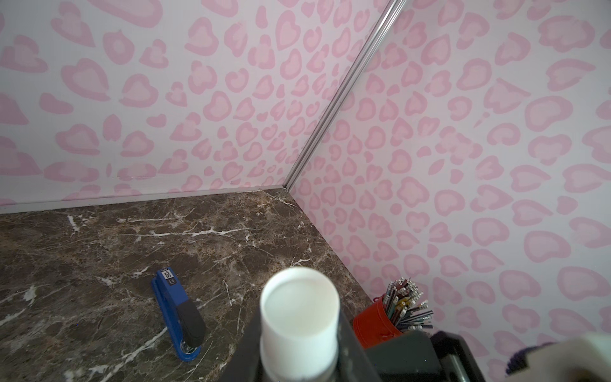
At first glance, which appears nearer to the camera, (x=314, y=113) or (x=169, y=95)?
(x=169, y=95)

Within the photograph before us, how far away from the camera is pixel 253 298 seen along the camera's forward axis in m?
0.484

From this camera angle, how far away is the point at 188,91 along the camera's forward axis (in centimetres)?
46.0

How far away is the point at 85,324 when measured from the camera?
31.9 centimetres

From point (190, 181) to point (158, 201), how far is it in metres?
0.102

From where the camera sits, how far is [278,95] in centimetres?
61.3

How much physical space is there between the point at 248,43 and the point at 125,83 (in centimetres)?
25.2

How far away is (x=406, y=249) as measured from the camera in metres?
0.675

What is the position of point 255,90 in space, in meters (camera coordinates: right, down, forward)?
(-0.110, -0.243, 0.557)

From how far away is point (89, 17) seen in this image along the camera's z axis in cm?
31.1

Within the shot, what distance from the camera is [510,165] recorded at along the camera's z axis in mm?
517

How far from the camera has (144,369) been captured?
6.1 cm

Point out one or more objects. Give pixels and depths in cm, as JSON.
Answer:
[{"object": "blue stapler", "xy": [178, 314], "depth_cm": 34.8}, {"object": "red pencil cup", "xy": [379, 327], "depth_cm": 50.9}]

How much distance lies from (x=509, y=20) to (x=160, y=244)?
0.930 meters

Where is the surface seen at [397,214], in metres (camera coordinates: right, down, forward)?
(0.322, 0.072, 0.684)

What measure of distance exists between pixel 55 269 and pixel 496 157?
0.929 metres

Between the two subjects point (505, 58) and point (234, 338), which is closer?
point (234, 338)

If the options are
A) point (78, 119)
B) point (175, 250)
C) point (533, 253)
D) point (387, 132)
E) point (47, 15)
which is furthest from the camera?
point (387, 132)
